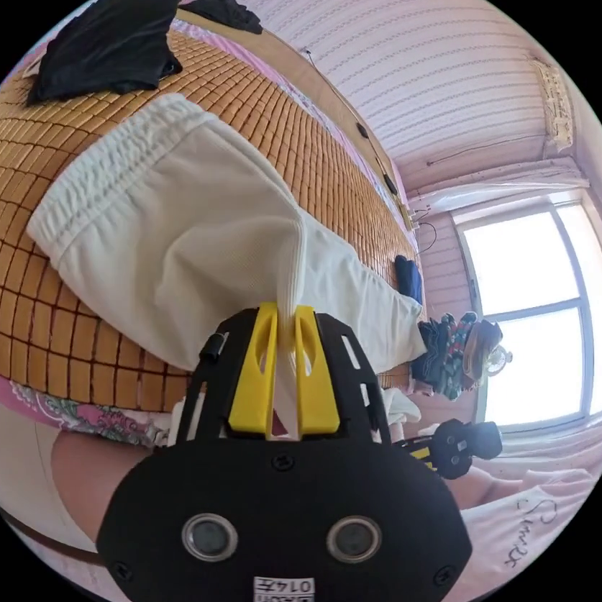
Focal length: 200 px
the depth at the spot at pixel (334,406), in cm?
6.7

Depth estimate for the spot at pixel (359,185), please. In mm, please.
772

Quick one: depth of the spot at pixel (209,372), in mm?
73

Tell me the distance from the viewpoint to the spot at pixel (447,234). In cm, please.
187.3

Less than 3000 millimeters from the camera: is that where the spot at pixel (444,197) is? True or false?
true

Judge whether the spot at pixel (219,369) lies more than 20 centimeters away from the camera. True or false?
false

